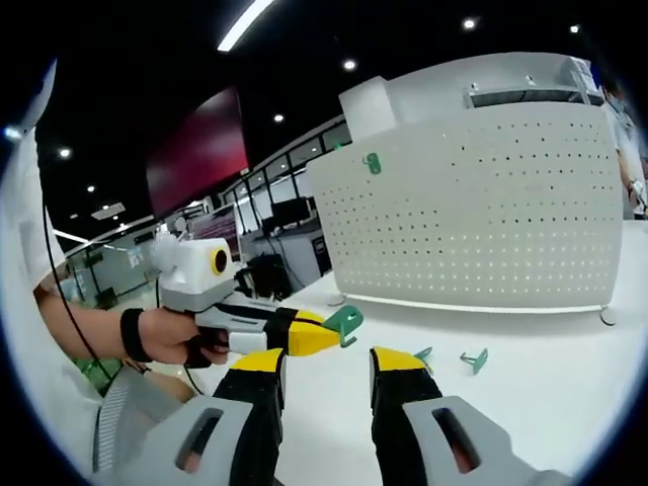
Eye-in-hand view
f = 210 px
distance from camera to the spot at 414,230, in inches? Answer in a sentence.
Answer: The camera is separated from the spot at 414,230 by 15.4 in.
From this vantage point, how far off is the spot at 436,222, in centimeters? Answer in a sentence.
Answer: The distance from the camera to the spot at 436,222 is 35.6 cm.
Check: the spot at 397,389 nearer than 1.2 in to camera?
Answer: No.
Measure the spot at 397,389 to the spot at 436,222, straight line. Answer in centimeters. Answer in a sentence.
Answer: The distance separating the spot at 397,389 and the spot at 436,222 is roughly 35.6 cm.
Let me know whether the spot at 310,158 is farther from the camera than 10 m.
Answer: No.
